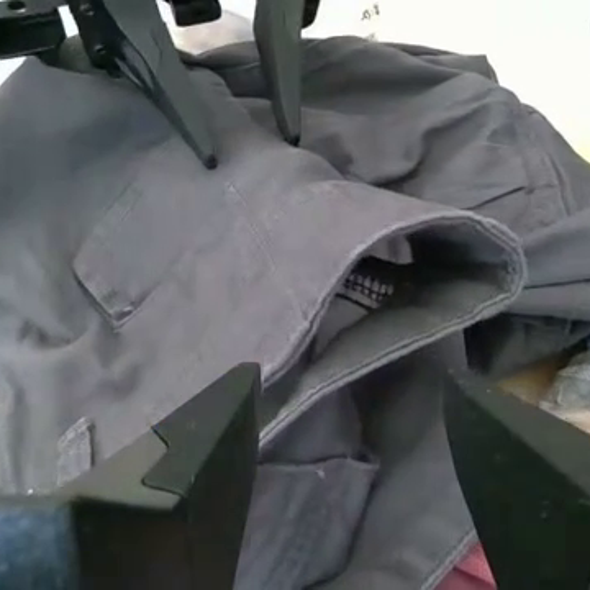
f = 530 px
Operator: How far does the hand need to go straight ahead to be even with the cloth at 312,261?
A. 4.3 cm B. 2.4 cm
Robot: A.
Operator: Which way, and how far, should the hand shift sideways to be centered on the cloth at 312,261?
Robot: left by 0.9 cm
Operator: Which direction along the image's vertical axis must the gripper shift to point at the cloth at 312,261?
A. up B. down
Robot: A.
